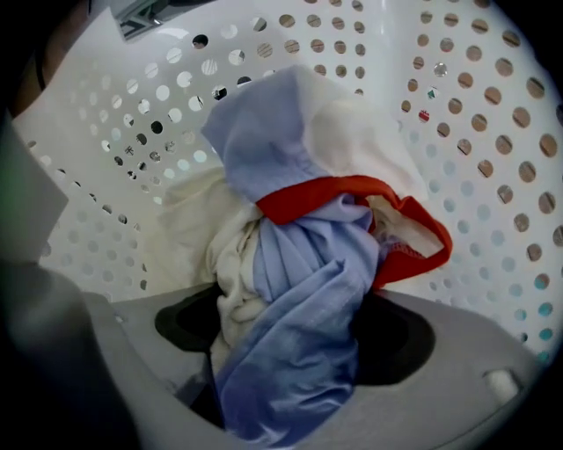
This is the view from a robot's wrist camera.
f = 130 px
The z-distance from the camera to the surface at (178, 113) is 6.0 centimeters.
